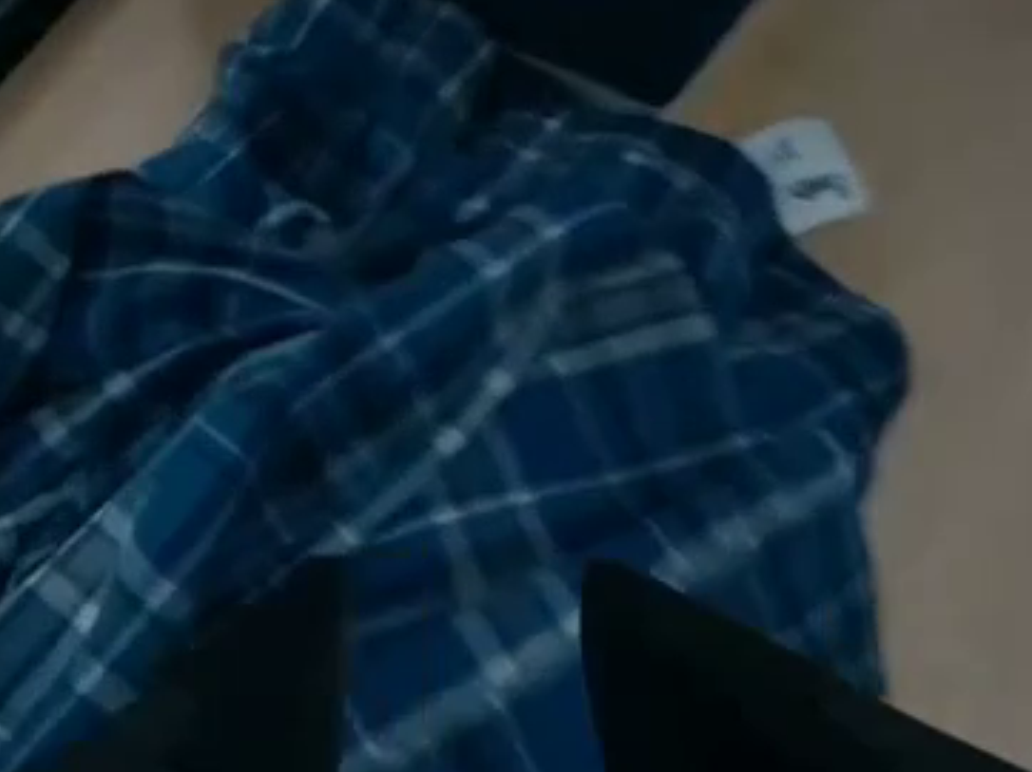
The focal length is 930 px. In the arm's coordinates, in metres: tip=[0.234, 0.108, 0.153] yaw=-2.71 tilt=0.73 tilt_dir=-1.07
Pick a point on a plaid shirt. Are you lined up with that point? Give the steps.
Plaid shirt: pixel (437, 337)
Going straight down, the gripper lands at: (461, 672)
Error right in the picture ~ -0.003 m
Error up in the picture ~ 0.061 m
Picture right, in the arm's axes = (cos(yaw), sin(yaw)) = (cos(-2.71), sin(-2.71)) = (-0.908, -0.418)
Picture up, in the arm's axes = (-sin(yaw), cos(yaw)) = (0.418, -0.908)
Move = error right * picture right + error up * picture up = -0.003 * (-0.908, -0.418) + 0.061 * (0.418, -0.908) = (0.028, -0.054) m
Target = tip + move = (0.234, 0.108) + (0.028, -0.054) = (0.262, 0.054) m
Length of the move = sqrt(0.028**2 + (-0.054)**2) = 0.061 m
Lined up (within 0.02 m)? 0.061 >= 0.02, so no
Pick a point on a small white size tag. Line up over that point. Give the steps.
Small white size tag: pixel (796, 149)
Going straight down, the gripper lands at: (461, 672)
Error right in the picture ~ 0.112 m
Error up in the picture ~ 0.172 m
Picture right, in the arm's axes = (cos(yaw), sin(yaw)) = (cos(-2.71), sin(-2.71)) = (-0.908, -0.418)
Picture up, in the arm's axes = (-sin(yaw), cos(yaw)) = (0.418, -0.908)
Move = error right * picture right + error up * picture up = 0.112 * (-0.908, -0.418) + 0.172 * (0.418, -0.908) = (-0.030, -0.203) m
Target = tip + move = (0.234, 0.108) + (-0.030, -0.203) = (0.204, -0.095) m
Length of the move = sqrt((-0.030)**2 + (-0.203)**2) = 0.205 m
Already lined up (within 0.02 m)? 0.205 >= 0.02, so no
